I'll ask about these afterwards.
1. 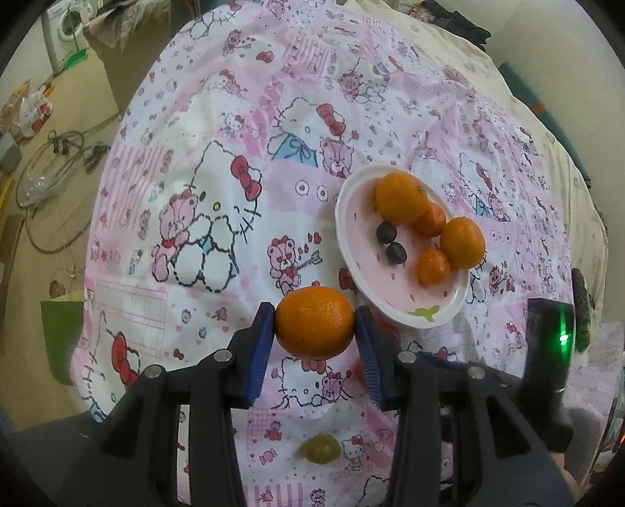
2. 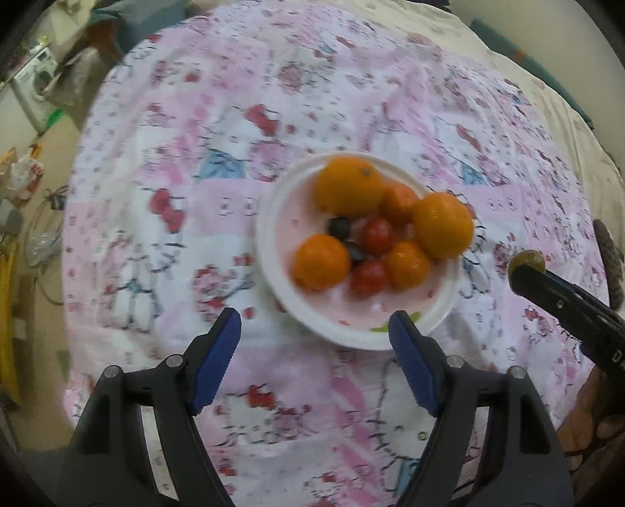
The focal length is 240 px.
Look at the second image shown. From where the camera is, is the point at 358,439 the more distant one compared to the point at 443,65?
no
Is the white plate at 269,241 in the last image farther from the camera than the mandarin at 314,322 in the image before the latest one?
yes
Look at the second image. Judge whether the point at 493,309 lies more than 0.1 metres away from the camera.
yes
